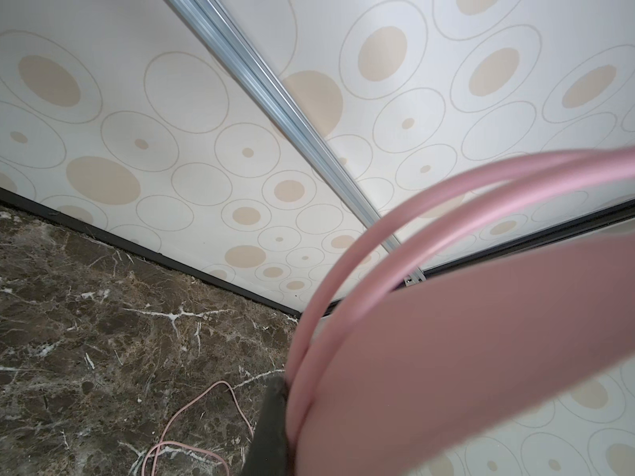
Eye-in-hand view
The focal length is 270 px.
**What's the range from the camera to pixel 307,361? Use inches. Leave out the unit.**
2.9

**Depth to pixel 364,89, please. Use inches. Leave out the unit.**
14.4

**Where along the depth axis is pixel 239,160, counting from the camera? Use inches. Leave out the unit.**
17.0

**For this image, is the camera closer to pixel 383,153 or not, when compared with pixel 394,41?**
No

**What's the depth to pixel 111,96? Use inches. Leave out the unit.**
12.5

